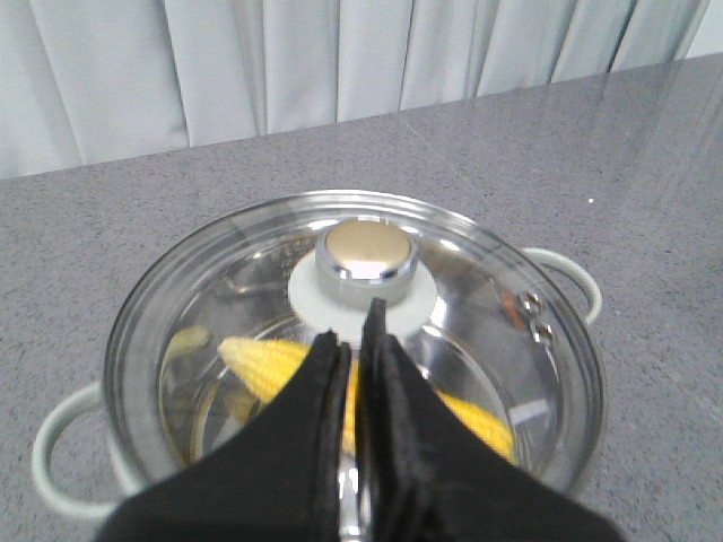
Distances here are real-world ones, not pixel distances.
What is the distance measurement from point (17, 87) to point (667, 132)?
2.546ft

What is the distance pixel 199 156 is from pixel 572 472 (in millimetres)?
545

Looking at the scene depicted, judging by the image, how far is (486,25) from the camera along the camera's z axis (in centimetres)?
73.7

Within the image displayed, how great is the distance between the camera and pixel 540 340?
29.4cm

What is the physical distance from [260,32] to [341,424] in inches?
23.60

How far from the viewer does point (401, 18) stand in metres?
0.68

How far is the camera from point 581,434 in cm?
24.4

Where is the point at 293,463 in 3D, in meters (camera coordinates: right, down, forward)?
(-0.008, 0.024, 0.062)

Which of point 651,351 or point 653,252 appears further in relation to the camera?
point 653,252

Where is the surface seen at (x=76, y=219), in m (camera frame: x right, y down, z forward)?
(-0.284, -0.026, 0.554)

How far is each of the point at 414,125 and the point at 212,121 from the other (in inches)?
10.17

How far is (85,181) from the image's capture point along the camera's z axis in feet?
1.99

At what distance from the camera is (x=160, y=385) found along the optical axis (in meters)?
0.27

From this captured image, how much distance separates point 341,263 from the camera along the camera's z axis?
23.2 cm

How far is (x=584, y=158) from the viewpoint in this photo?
0.69m

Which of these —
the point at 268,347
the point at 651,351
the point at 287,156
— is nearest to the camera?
the point at 268,347

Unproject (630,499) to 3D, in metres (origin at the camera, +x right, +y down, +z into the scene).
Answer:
(0.173, 0.164, 0.360)

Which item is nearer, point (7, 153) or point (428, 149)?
point (7, 153)

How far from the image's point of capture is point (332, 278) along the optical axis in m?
0.23

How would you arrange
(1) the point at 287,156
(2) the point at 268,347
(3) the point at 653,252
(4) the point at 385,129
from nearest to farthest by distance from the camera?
(2) the point at 268,347, (3) the point at 653,252, (1) the point at 287,156, (4) the point at 385,129

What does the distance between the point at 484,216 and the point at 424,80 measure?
25.4 centimetres

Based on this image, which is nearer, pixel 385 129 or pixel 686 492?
pixel 686 492

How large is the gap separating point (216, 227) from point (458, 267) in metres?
0.15
